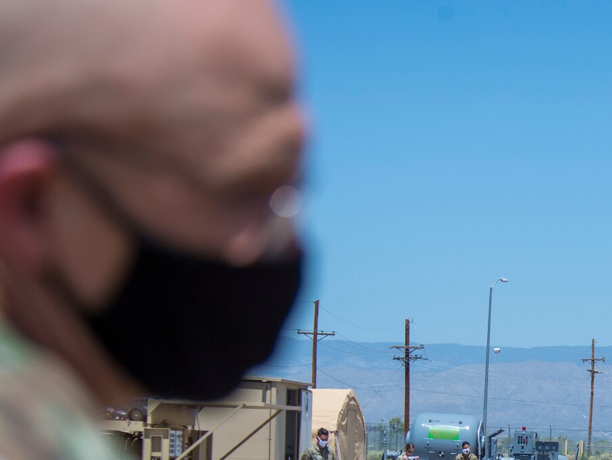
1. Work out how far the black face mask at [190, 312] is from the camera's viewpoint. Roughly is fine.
110 cm
